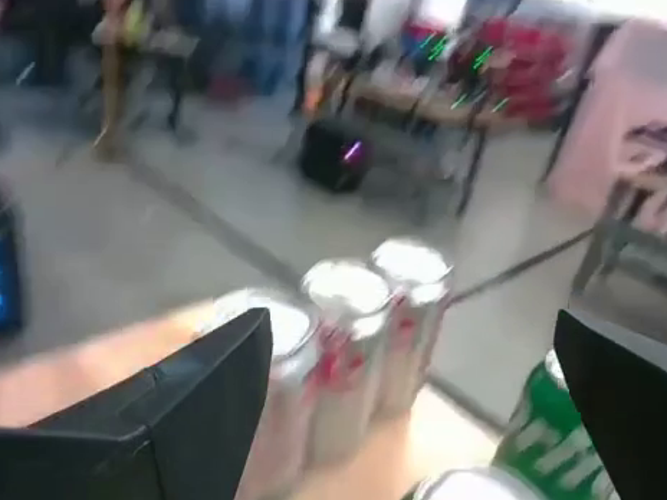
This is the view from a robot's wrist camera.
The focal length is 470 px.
Q: Suppose the frame gets spun around a half turn. Would the placed can located at x=275, y=466 then be to the left or right of the green can located at x=546, y=451?
A: right
Q: Which of the gripper's sides, right or left, faces away from the placed can located at x=275, y=466 from the wrist camera's view?
A: right
Q: Cropping away the half of the image without the green can located at x=546, y=451, which half would be kept, left or right?
A: right
